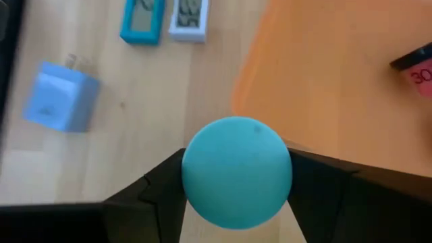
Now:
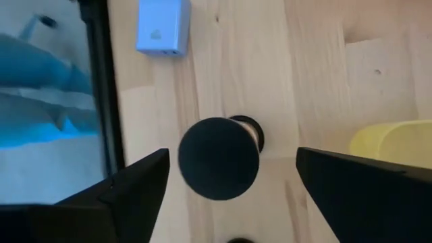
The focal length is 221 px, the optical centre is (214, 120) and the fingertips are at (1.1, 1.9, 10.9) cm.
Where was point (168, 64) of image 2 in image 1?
[62, 136]
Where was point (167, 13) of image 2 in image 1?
[65, 92]
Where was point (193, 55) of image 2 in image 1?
[92, 132]
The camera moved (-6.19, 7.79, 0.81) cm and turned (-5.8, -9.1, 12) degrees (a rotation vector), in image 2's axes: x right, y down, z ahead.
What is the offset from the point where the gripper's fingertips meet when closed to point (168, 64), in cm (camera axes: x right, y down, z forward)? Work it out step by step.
In image 1: (62, 136)
Lens distortion: small
Corrected for the turn = (62, 136) rotated by (5.8, 9.1, -12) degrees = (113, 138)
Parallax in y = 138 - 64 = 74 px
Pixels from centre = 138 - 120 = 18 px
Depth = (focal length * move down - pixels from centre * move ahead) / parallax = (221 * 7.79 - 18 * 0.81) / 74 = (1721.59 - 14.58) / 74 = 1707.01 / 74 = 23.1 cm
Right of the camera = (x - centre x) * depth / focal length = (168 - 214) * 23.1 / 221 = -4.8 cm
Down from the camera = (y - centre y) * depth / focal length = (64 - 120) * 23.1 / 221 = -5.9 cm
From the fingertips = (right, down, depth) - fingertips = (-4.8, -5.9, 23.1) - (1.1, 1.9, 10.9) = (-5.9, -7.8, 12.2) cm
Between the fingers? no
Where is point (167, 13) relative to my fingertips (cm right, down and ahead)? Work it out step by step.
In image 1: (65, 92)
Lens distortion: small
Corrected for the turn = (65, 92) rotated by (5.8, 9.1, -12) degrees = (106, 98)
Parallax in y = 98 - 13 = 85 px
Pixels from centre = 98 - 120 = -22 px
Depth = (focal length * move down - pixels from centre * move ahead) / parallax = (221 * 7.79 - (-22) * 0.81) / 85 = (1721.59 - (-17.82)) / 85 = 1739.41 / 85 = 20.5 cm
Right of the camera = (x - centre x) * depth / focal length = (167 - 214) * 20.5 / 221 = -4.4 cm
Down from the camera = (y - centre y) * depth / focal length = (13 - 120) * 20.5 / 221 = -9.9 cm
From the fingertips = (right, down, depth) - fingertips = (-4.4, -9.9, 20.5) - (1.1, 1.9, 10.9) = (-5.5, -11.8, 9.6) cm
Between the fingers? no
